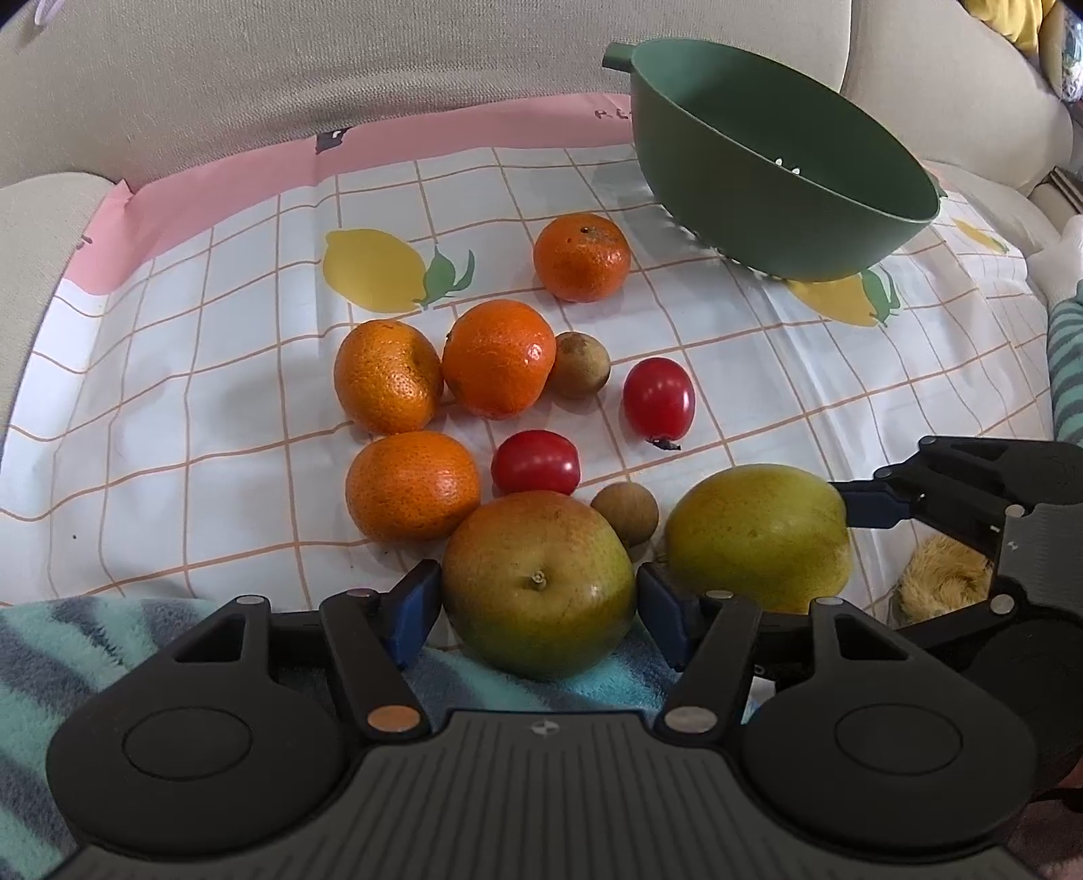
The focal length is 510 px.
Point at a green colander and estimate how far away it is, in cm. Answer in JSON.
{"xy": [779, 170], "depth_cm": 16.8}
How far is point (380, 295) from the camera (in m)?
0.225
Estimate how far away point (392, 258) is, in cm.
23.5
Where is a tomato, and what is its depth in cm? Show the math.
Pixel: (658, 398)
Opposite edges: (641, 436), (677, 363)
Apparent size = √((677 − 641)² + (436 − 363)²) = 81 px
Actual size ≈ 3.4 cm
Distance from the camera = focal length × actual size ÷ apparent size = 510 × 3.4 ÷ 81 = 21.4 cm
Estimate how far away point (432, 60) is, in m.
0.301
